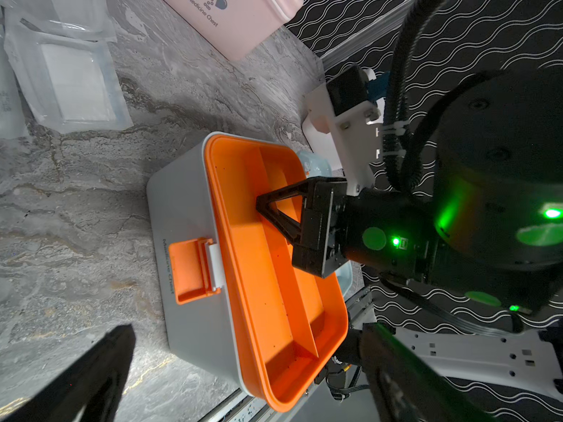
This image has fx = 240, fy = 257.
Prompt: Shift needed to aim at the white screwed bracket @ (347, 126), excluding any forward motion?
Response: right by 0.081 m / up by 0.052 m

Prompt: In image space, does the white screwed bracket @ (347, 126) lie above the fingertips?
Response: yes

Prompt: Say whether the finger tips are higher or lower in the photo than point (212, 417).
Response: higher

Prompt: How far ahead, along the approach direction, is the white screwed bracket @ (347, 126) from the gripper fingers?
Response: ~0.143 m

